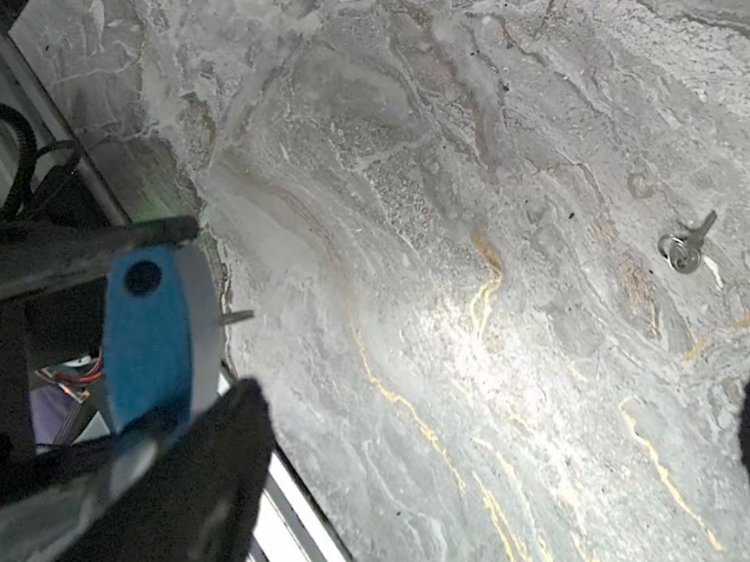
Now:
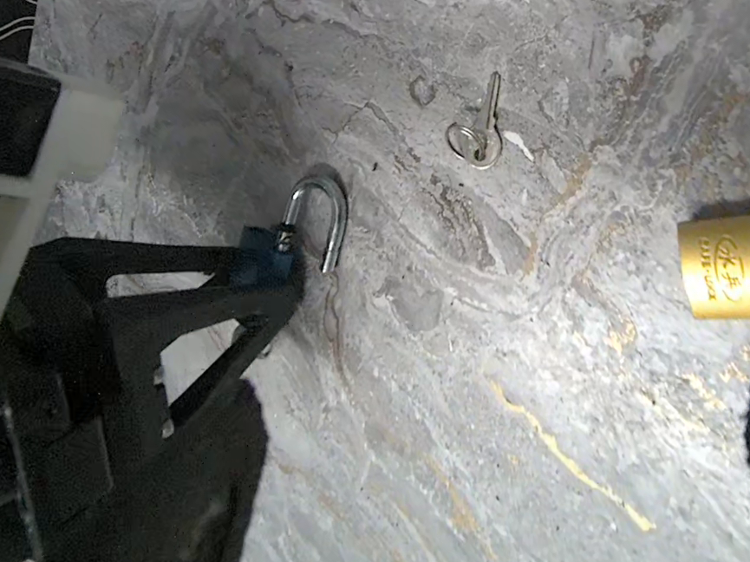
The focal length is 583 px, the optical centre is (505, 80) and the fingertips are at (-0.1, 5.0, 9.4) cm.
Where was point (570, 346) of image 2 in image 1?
[703, 420]
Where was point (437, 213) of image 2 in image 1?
[620, 280]
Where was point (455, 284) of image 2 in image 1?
[618, 336]
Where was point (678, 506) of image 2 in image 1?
[747, 545]
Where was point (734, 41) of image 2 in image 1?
out of view
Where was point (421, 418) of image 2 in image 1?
[550, 413]
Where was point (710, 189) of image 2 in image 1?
out of view
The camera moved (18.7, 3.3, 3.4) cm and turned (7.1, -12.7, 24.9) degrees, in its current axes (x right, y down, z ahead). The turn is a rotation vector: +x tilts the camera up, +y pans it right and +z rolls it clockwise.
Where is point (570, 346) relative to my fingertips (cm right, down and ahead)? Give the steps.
Match in image 1: (703, 420)
Lens distortion: small
Corrected for the turn = (703, 420) rotated by (-7.1, 12.7, -24.9) degrees = (1063, 405)
Shift in x = 1063 - 570 = 493 px
Pixels from centre = 1063 - 505 = 558 px
Depth = (focal length · move right - pixels from centre · move ahead) / shift = (583 · 18.7 - 558 · 3.4) / 493 = (10902.1 - 1897.2) / 493 = 9004.9 / 493 = 18.3 cm
Right of the camera ≈ 2.0 cm
Down from the camera ≈ 7.9 cm
From the fingertips = (right, down, depth) - fingertips = (2.0, 7.9, 18.3) - (-0.1, 5.0, 9.4) = (2.1, 2.9, 8.9) cm
Between the fingers? no
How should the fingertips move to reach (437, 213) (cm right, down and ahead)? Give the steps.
Match in image 1: (620, 280)
Lens distortion: small
Corrected for the turn = (620, 280) rotated by (-7.1, 12.7, -24.9) degrees = (872, 277)
Shift in x = 872 - 437 = 435 px
Pixels from centre = 872 - 505 = 367 px
Depth = (focal length · move right - pixels from centre · move ahead) / shift = (583 · 18.7 - 367 · 3.4) / 435 = (10902.1 - 1247.8) / 435 = 9654.3 / 435 = 22.2 cm
Right of the camera ≈ -2.6 cm
Down from the camera ≈ 4.8 cm
From the fingertips = (right, down, depth) - fingertips = (-2.6, 4.8, 22.2) - (-0.1, 5.0, 9.4) = (-2.5, -0.2, 12.8) cm
Between the fingers? no
